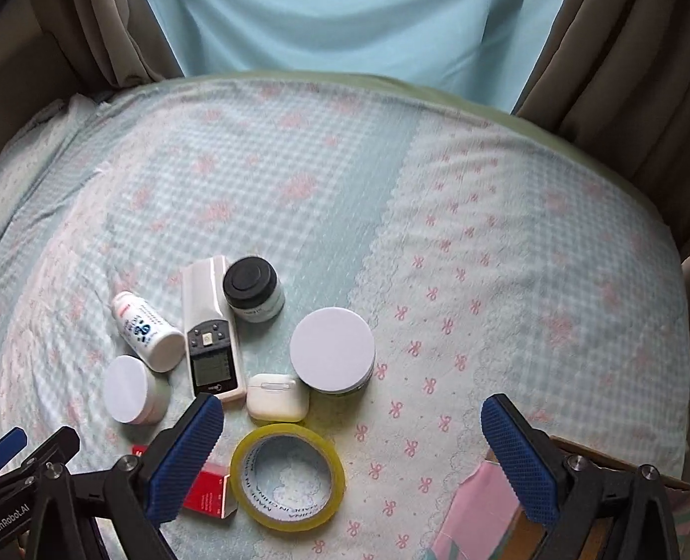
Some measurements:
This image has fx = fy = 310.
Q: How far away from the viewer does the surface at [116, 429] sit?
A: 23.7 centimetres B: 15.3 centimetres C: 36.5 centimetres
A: A
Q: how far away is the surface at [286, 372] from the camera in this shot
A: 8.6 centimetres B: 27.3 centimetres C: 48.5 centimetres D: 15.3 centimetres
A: B
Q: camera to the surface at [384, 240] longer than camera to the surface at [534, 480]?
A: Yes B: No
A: A
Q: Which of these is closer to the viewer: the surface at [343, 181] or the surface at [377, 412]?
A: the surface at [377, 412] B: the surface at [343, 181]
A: A
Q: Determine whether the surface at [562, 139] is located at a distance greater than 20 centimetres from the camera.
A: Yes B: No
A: A
